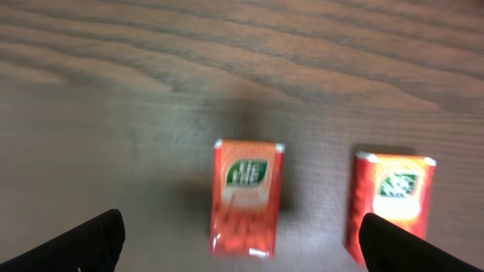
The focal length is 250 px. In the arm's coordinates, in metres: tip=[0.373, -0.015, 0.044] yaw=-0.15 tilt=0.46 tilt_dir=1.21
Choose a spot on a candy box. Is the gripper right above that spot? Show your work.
Candy box: at (247, 165)
Where the gripper would land: (234, 202)
Gap right in the picture ≈ 0.006 m
Gap up in the picture ≈ 0.020 m
Picture right, in the arm's axes = (cos(yaw), sin(yaw)) = (cos(-0.15), sin(-0.15)) = (0.989, -0.149)
Picture up, in the arm's axes = (-sin(yaw), cos(yaw)) = (0.149, 0.989)
Move = gap right × picture right + gap up × picture up = 0.006 × (0.989, -0.149) + 0.020 × (0.149, 0.989) = (0.009, 0.019) m
Goal = tip + move = (0.373, -0.015) + (0.009, 0.019) = (0.382, 0.004) m
Length of the move = √(0.009² + 0.019²) = 0.021 m
Lined up (within 0.02 m)? 0.021 ≥ 0.02, so no
